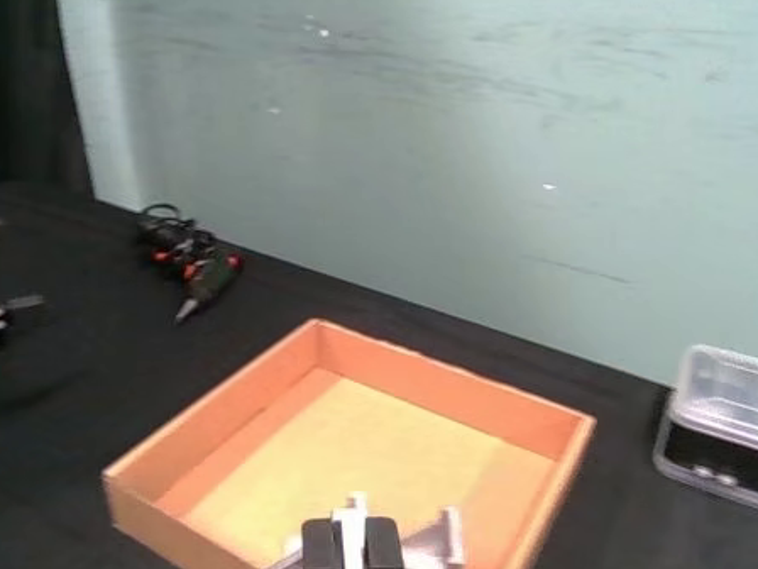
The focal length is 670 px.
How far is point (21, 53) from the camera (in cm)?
95.8
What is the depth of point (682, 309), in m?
0.723
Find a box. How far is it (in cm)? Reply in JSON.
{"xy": [339, 412], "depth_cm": 45.7}
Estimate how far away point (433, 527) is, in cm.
32.7
